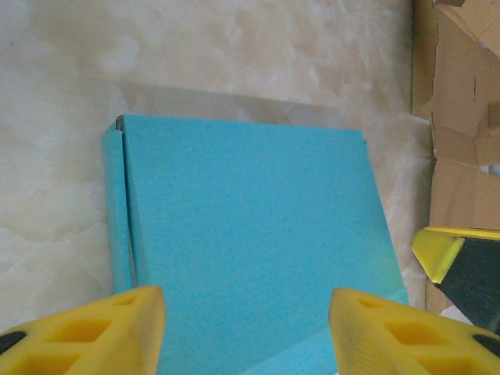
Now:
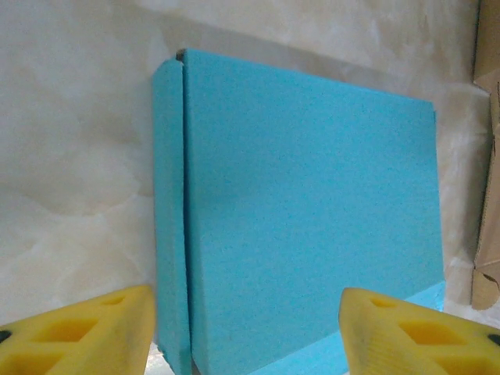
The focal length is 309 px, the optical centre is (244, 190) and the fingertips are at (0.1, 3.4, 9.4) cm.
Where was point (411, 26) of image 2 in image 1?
[348, 68]
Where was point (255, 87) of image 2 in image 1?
[190, 139]
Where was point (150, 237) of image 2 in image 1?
[112, 258]
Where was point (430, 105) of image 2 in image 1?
[361, 134]
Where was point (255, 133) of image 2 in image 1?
[194, 176]
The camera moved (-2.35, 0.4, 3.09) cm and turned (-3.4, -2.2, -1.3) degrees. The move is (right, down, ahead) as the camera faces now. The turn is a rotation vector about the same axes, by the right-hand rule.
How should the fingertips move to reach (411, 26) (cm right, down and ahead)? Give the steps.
Match in image 1: (348, 68)
Lens distortion: small
Without the rotation = (348, 68) rotated by (3.4, 2.2, 1.3) degrees = (367, 47)
Parallax in x = 367 - 411 = -44 px
Pixels from centre = 367 - 244 = 123 px
Depth = (focal length * move right - pixels from centre * move ahead) / parallax = (309 * (-2.35) - 123 * 3.09) / (-44) = (-726.15 - 380.07) / (-44) = -1106.22 / (-44) = 25.1 cm
Right of the camera ≈ 13.7 cm
Down from the camera ≈ -13.5 cm
Offset = (right, down, depth) - fingertips = (13.7, -13.5, 25.1) - (0.1, 3.4, 9.4) = (13.6, -16.9, 15.7) cm
Is that point where the fingertips would close? no
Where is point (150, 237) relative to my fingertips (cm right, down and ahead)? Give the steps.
Match in image 1: (112, 258)
Lens distortion: small
Without the rotation = (112, 258) rotated by (3.4, 2.2, 1.3) degrees = (126, 235)
Parallax in x = 126 - 150 = -24 px
Pixels from centre = 126 - 244 = -118 px
Depth = (focal length * move right - pixels from centre * move ahead) / parallax = (309 * (-2.35) - (-118) * 3.09) / (-24) = (-726.15 - (-364.62)) / (-24) = -361.53 / (-24) = 15.1 cm
Right of the camera = (x - centre x) * depth / focal length = (150 - 244) * 15.1 / 309 = -4.6 cm
Down from the camera = (y - centre y) * depth / focal length = (237 - 190) * 15.1 / 309 = 2.3 cm
Offset = (right, down, depth) - fingertips = (-4.6, 2.3, 15.1) - (0.1, 3.4, 9.4) = (-4.7, -1.1, 5.7) cm
Is that point where the fingertips would close? no
